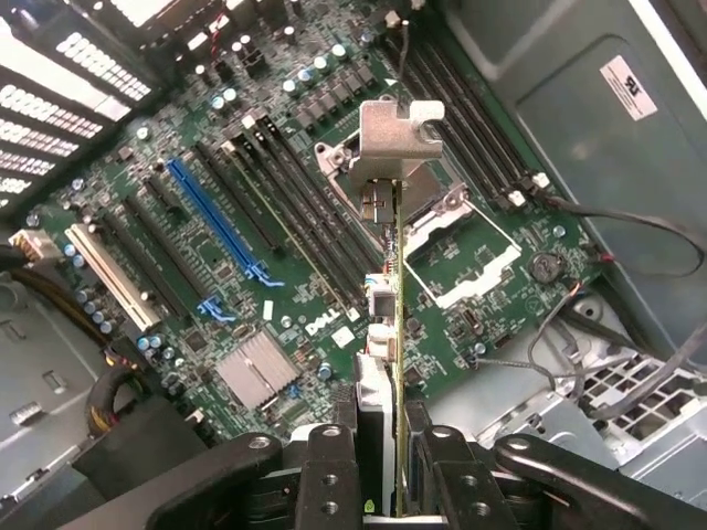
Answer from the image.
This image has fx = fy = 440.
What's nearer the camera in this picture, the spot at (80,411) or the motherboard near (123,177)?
The spot at (80,411)
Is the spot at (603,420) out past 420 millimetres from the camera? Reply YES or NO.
NO
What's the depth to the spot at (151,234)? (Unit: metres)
~0.299 metres
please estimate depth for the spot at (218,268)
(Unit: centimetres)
~30.8 centimetres
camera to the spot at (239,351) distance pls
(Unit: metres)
~0.304 metres
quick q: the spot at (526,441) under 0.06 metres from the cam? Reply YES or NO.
NO
